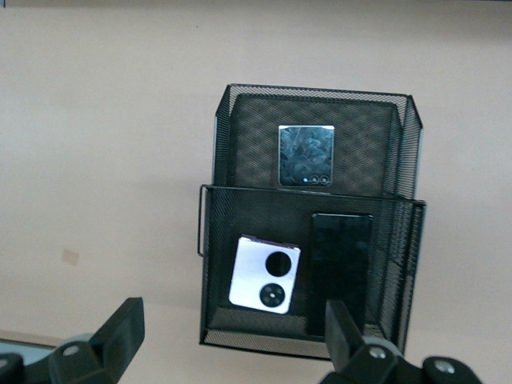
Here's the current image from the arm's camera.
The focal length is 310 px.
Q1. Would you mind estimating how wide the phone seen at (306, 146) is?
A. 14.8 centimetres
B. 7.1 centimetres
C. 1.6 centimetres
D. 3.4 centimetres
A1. B

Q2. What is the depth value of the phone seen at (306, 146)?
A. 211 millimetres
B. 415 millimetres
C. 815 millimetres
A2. B

